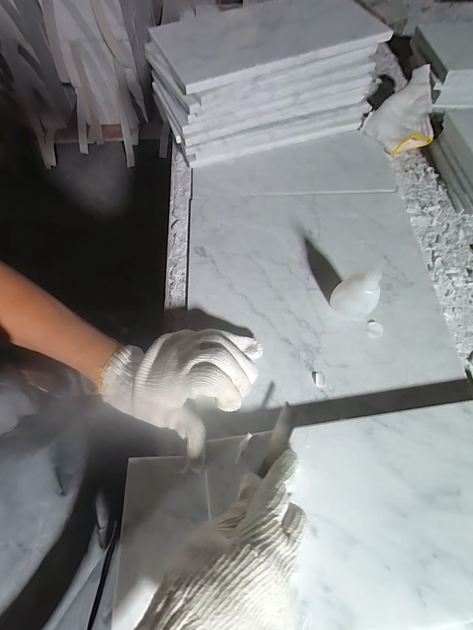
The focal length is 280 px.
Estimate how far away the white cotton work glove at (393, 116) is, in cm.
45.9
